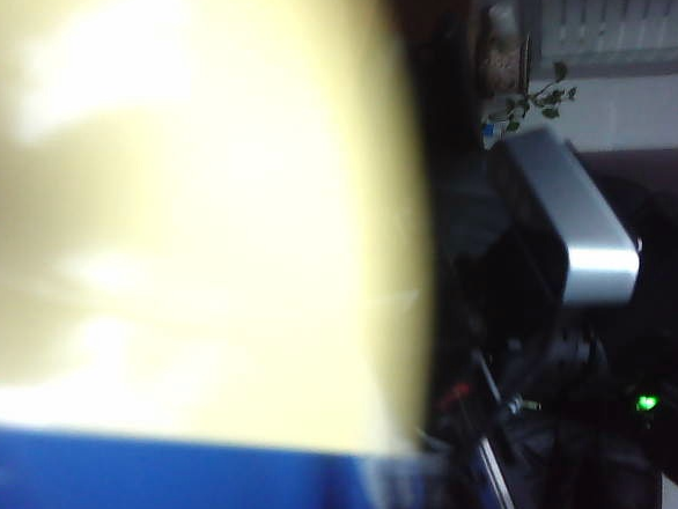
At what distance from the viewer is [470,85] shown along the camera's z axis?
39.29 inches

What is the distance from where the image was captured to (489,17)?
1026mm

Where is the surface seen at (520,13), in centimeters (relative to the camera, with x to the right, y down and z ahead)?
(35.8, -47.8, 103.9)

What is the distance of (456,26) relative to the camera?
876 millimetres

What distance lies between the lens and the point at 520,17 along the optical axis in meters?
1.044

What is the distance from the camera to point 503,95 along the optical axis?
106.9 centimetres

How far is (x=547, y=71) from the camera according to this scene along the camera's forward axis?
1.125 m

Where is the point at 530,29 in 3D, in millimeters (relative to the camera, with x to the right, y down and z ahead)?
(387, -456, 1061)

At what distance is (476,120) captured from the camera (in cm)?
104.9

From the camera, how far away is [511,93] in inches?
41.79
